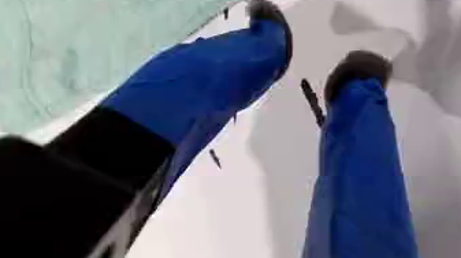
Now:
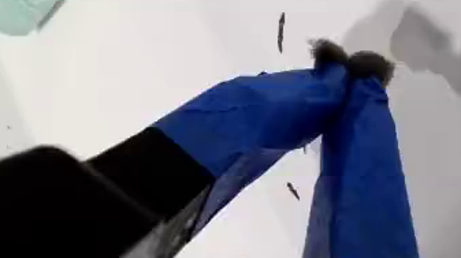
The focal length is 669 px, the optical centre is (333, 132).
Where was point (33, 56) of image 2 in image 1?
out of view
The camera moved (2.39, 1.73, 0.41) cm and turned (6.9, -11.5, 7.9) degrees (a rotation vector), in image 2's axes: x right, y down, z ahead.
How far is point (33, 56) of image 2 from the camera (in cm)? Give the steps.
Match in image 1: out of view, so can't triangulate
Depth by eye ≈ 30.1 cm
